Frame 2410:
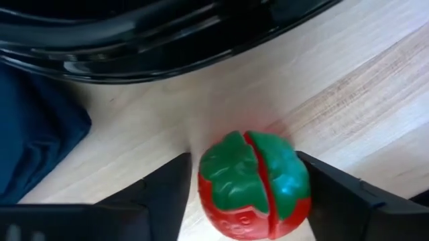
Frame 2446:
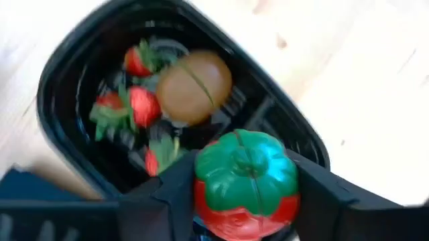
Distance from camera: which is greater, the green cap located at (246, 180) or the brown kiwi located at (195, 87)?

brown kiwi

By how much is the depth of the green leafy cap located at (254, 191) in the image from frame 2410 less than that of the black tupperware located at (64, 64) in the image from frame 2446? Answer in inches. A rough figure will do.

3

